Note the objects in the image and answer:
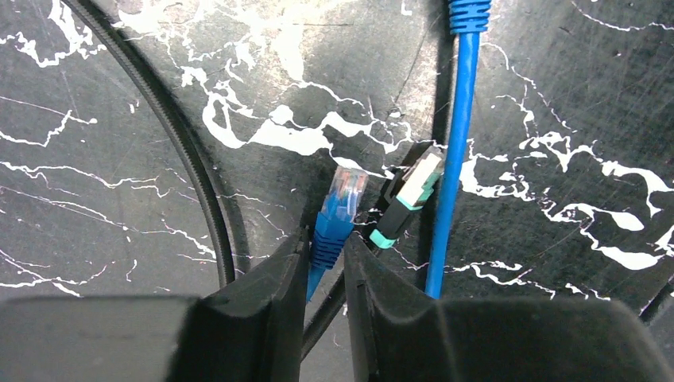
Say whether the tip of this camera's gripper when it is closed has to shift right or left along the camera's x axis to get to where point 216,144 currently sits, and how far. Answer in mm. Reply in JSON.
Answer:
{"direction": "left", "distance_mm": 44}

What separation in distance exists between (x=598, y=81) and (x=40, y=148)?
222mm

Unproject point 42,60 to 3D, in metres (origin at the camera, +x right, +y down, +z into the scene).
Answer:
(-0.110, -0.051, 0.130)

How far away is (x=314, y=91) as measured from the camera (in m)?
0.130

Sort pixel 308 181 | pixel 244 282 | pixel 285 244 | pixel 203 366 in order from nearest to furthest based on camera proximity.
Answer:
pixel 203 366 < pixel 244 282 < pixel 285 244 < pixel 308 181

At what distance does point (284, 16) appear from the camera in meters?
0.122

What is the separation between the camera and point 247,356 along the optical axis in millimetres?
51

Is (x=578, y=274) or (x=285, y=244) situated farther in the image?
(x=578, y=274)

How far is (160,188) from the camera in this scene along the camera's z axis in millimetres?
146

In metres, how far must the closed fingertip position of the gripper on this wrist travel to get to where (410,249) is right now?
0.038

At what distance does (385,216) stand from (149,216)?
103 mm

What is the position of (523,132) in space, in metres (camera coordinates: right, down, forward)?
(0.075, -0.024, 0.133)

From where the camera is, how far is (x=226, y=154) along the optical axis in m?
0.140

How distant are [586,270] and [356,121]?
0.407 ft

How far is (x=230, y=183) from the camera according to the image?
144mm

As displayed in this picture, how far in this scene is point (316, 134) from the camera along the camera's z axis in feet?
0.446

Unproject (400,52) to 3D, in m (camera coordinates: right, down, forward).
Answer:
(0.025, -0.052, 0.124)

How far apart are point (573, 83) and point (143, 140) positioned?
16.8cm

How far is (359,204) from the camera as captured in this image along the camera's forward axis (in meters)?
0.145

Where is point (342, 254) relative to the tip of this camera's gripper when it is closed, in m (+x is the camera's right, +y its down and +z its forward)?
(0.008, 0.009, 0.005)

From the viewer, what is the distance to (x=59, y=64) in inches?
5.12

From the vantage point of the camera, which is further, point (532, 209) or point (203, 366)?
point (532, 209)

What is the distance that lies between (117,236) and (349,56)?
0.422ft

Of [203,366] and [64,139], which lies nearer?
[203,366]

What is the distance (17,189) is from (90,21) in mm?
83

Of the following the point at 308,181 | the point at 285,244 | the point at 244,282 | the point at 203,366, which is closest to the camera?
the point at 203,366

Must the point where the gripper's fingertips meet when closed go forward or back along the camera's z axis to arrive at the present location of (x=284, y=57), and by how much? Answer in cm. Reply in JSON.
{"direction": "back", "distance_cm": 2.3}
